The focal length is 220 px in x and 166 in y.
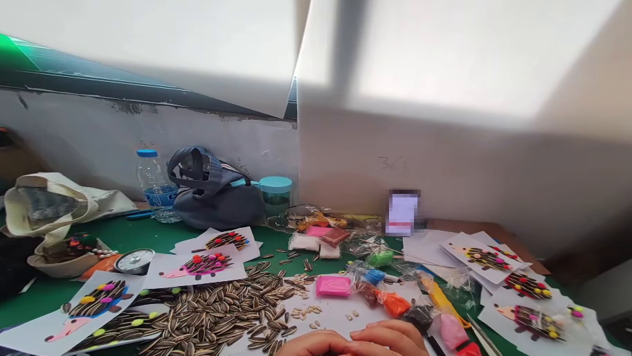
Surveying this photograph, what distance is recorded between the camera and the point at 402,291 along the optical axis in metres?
0.379

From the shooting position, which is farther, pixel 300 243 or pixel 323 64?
pixel 300 243

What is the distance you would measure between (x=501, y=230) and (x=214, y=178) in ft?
2.547

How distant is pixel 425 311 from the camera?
30.9cm

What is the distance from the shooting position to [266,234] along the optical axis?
50.2 cm

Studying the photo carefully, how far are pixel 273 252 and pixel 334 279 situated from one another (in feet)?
0.546

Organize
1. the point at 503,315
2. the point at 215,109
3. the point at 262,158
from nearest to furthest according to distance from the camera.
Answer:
1. the point at 503,315
2. the point at 215,109
3. the point at 262,158

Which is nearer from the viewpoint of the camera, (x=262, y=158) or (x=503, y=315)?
(x=503, y=315)

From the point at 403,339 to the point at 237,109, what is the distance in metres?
0.567

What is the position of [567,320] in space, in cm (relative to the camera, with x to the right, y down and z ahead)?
(41.5, 31.0, 26.2)

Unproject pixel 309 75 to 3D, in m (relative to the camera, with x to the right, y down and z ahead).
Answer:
(-0.007, -0.234, 0.451)

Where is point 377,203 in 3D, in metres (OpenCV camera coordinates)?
(0.174, 0.098, 0.602)

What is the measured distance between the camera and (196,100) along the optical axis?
51.7 centimetres

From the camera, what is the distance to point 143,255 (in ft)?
1.421

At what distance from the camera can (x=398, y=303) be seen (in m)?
0.329

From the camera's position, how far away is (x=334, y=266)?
0.446 metres

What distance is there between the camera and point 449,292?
0.355m

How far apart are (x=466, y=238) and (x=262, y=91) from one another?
2.027ft

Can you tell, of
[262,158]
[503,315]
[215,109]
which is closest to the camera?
[503,315]

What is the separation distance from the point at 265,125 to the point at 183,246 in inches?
15.01

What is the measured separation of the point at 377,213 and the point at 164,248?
23.96 inches

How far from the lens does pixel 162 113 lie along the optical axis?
54.8 cm

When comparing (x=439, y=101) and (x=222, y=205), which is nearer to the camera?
(x=439, y=101)
